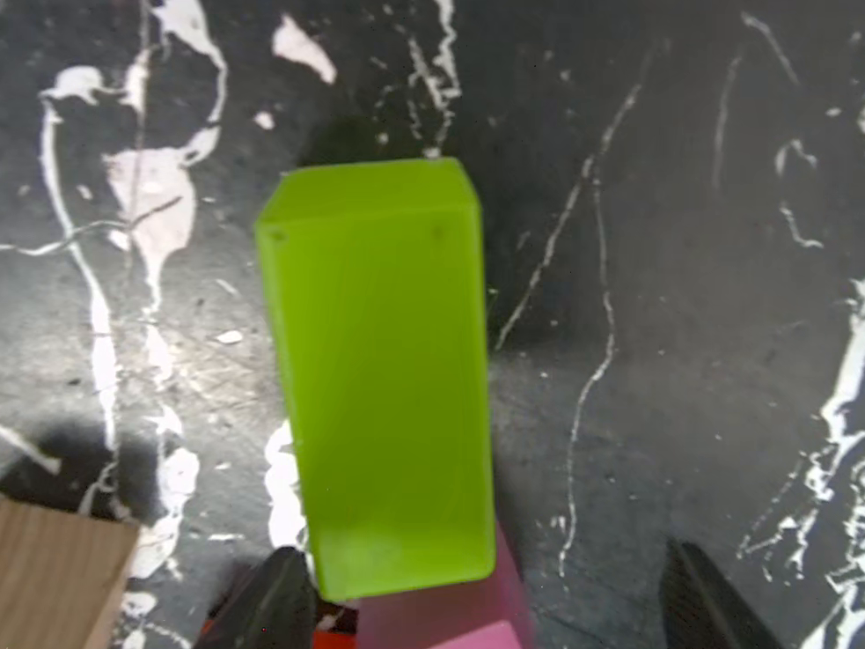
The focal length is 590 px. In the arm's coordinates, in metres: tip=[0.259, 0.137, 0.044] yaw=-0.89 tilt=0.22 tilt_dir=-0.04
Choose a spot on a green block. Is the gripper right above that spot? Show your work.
Green block: at (365, 230)
Going straight down, the gripper lands at: (494, 445)
Error right in the image ≈ -0.021 m
Error up in the image ≈ 0.055 m
Image right, in the arm's axes = (cos(yaw), sin(yaw)) = (cos(-0.89), sin(-0.89)) = (0.629, -0.777)
Image up, in the arm's axes = (-sin(yaw), cos(yaw)) = (0.777, 0.629)
Move = error right × image right + error up × image up = -0.021 × (0.629, -0.777) + 0.055 × (0.777, 0.629) = (0.030, 0.051) m
Goal = tip + move = (0.259, 0.137) + (0.030, 0.051) = (0.289, 0.188) m
Length of the move = √(0.030² + 0.051²) = 0.059 m
Lined up (within 0.02 m)? 0.059 ≥ 0.02, so no
